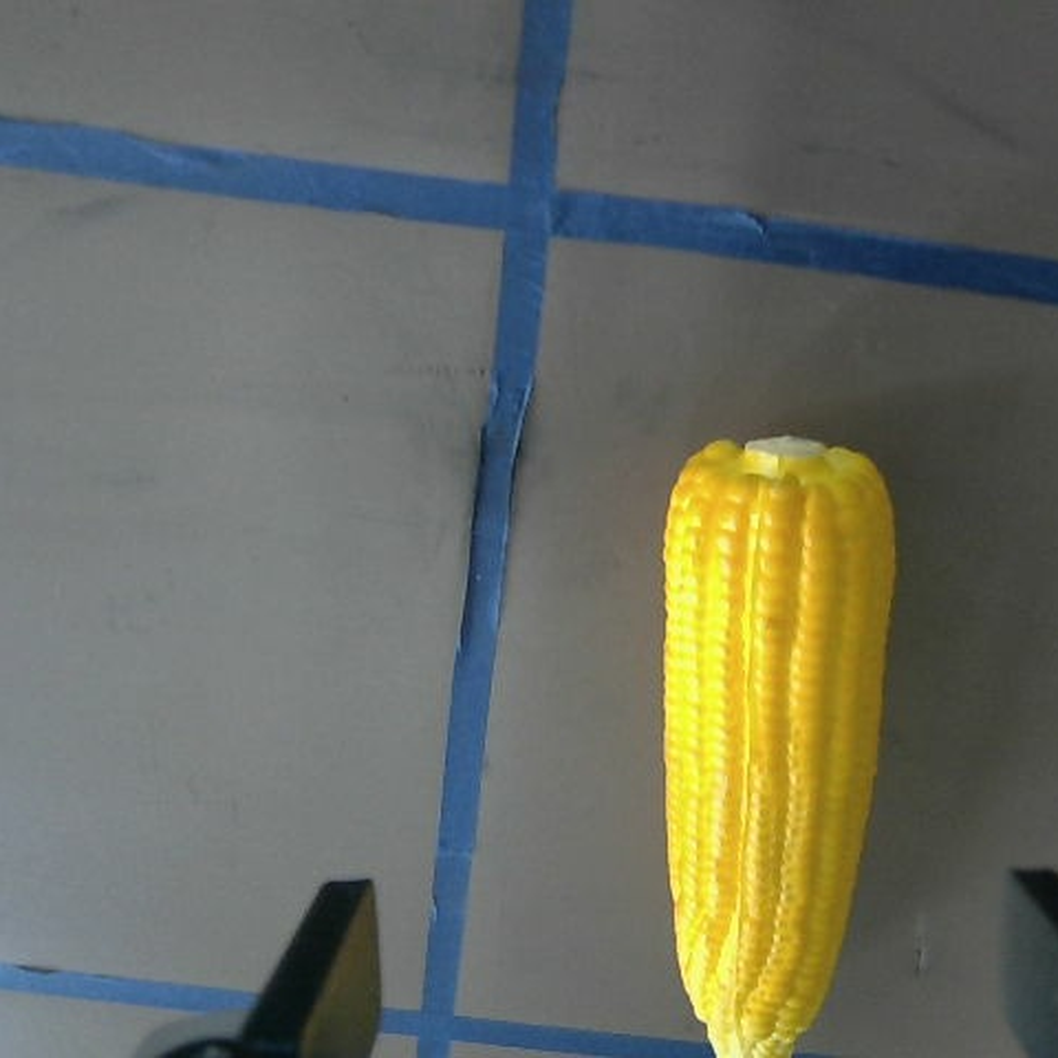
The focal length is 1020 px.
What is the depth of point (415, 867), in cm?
28.7
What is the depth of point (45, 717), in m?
0.271
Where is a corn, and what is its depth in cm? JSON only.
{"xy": [779, 538], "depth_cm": 20.9}
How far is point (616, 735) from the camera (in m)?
0.273
